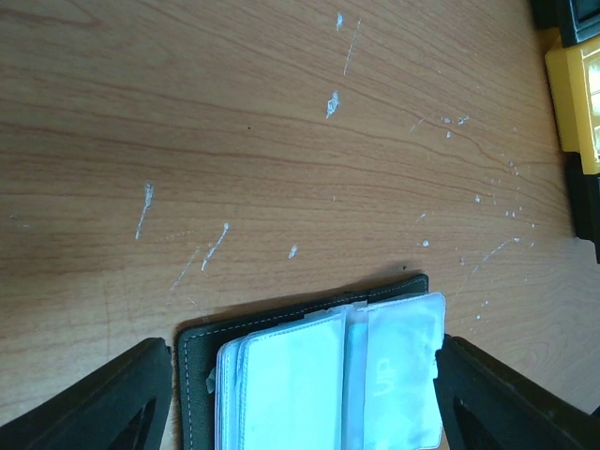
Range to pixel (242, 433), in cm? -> 14.2 cm
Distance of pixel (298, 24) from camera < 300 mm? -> Yes
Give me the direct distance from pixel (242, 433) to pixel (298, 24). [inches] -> 6.7 in
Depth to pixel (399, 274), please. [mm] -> 216 mm
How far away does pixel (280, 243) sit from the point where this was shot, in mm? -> 162 mm
